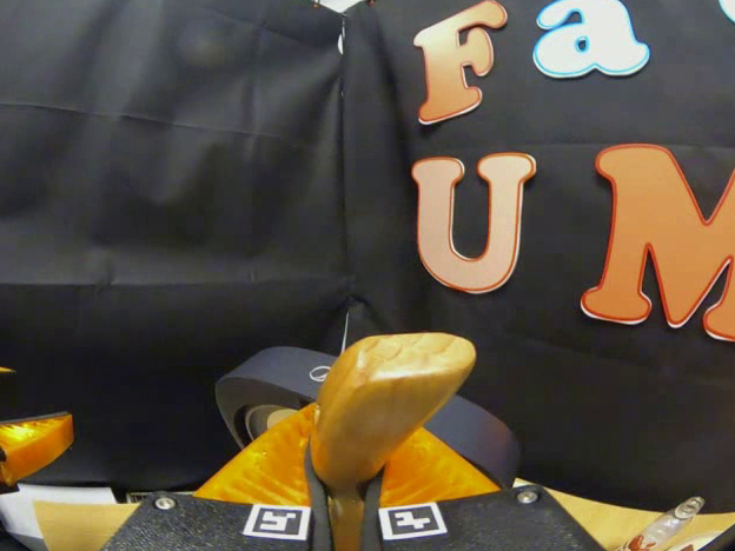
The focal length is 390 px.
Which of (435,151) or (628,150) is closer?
(628,150)

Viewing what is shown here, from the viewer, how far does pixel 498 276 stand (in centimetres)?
68.7

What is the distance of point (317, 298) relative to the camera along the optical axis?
1.032 metres

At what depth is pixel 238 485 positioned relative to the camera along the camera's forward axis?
0.084m

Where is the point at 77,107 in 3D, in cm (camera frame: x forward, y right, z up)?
(54.0, -60.5, 37.9)

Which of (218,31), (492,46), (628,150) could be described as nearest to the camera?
(628,150)

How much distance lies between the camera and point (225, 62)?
0.771 metres

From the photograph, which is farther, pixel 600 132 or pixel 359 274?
pixel 359 274

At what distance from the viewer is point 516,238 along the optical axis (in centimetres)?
65.2

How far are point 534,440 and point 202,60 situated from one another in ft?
3.997

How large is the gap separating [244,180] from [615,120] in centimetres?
82.4

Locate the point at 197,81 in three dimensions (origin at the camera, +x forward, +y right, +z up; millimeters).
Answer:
(730, -407, 521)

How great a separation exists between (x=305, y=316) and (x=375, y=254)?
27.4 cm

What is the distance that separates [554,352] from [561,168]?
1.190 feet

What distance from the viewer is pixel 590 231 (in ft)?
1.781

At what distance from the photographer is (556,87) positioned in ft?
1.784

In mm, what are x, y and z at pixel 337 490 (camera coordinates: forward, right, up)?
(93, -7, -71)

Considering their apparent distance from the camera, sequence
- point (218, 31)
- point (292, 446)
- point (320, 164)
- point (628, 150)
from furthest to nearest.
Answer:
point (320, 164)
point (218, 31)
point (628, 150)
point (292, 446)

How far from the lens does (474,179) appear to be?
70.9cm

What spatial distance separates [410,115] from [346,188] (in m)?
0.309

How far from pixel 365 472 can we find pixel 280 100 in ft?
3.409

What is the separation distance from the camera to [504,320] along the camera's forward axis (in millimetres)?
686

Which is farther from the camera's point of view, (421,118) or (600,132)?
(421,118)
